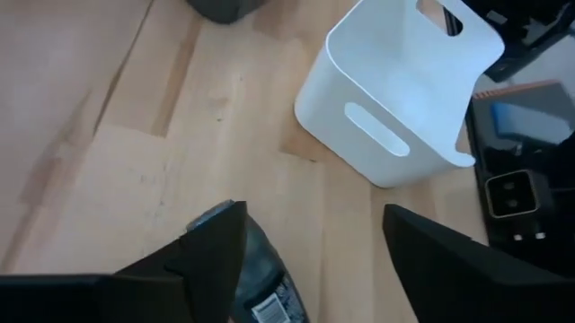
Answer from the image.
Question: How much should the end effector move right or left, up or down, and forward or back to get to the dark bottle seen at 268,303? (Unit: mm)
Answer: Left 22 mm, down 74 mm, forward 29 mm.

